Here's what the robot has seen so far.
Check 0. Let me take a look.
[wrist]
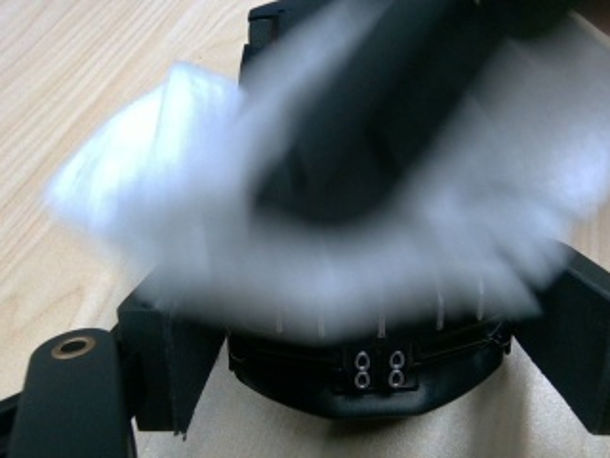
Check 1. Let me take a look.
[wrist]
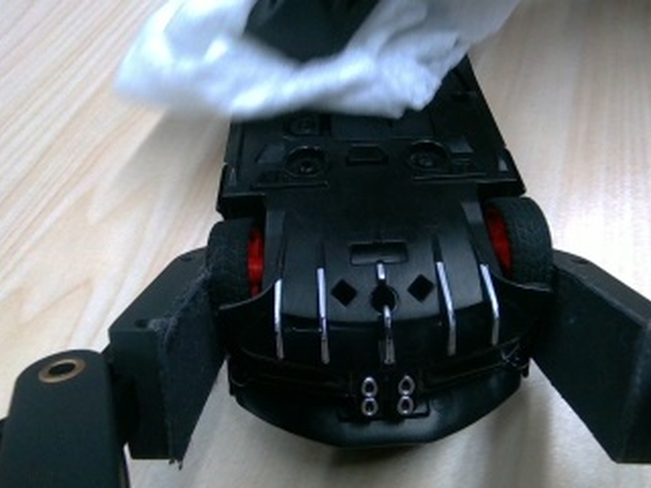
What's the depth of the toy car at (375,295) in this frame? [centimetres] ~7.3 centimeters
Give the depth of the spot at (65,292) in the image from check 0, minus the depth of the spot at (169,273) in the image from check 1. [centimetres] 6.1 centimeters
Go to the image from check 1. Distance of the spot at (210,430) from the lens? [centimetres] ~11.3 centimeters
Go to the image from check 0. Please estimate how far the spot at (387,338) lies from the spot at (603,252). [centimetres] ~8.2 centimeters
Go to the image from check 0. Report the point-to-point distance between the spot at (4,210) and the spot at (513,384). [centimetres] ~18.6 centimeters
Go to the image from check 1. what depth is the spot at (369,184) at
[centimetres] ~8.6 centimeters
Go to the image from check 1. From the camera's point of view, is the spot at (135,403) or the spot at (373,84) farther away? the spot at (373,84)
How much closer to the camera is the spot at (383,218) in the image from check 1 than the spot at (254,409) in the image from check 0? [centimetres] 3.1 centimeters
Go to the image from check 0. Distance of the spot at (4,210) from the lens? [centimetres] ~16.5 centimeters
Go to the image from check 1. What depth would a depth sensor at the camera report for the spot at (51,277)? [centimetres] ~14.4 centimeters
